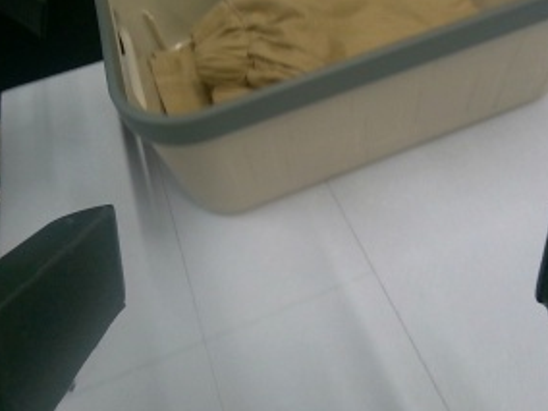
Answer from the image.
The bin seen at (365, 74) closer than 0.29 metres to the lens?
Yes.
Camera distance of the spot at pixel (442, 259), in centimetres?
Estimated at 21.3 centimetres.
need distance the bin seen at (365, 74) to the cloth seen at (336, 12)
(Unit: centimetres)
My estimate is 13.2 centimetres.
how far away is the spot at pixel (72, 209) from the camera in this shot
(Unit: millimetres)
269 millimetres or so.
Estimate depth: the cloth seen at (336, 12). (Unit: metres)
About 0.283 metres.
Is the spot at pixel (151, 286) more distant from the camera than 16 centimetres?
Yes.
